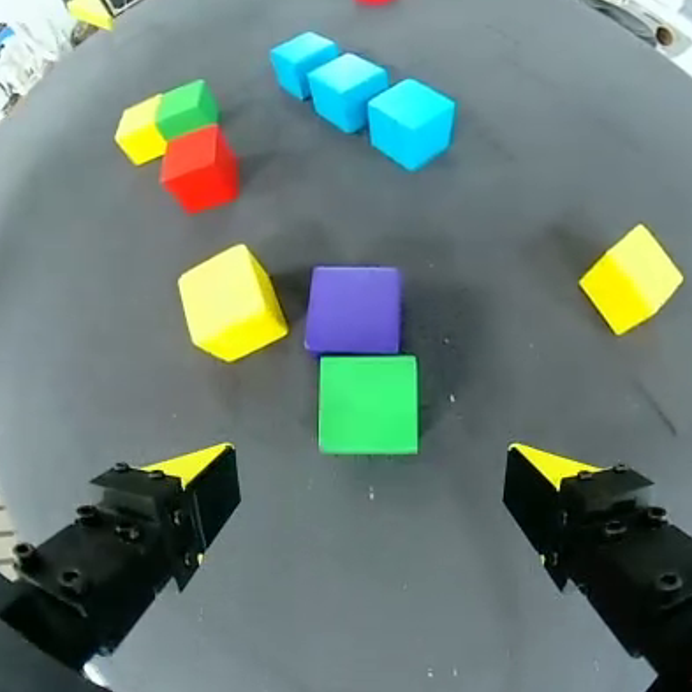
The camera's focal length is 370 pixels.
the blue cube near 411,113–the yellow cube near 235,316 distance (centimetres):
11
more remote of the blue cube near 411,113 and the purple cube near 356,301:
blue cube
the purple cube near 356,301 grasp width (centimetres):
3
the green cube near 367,393 width estimate (centimetres):
3
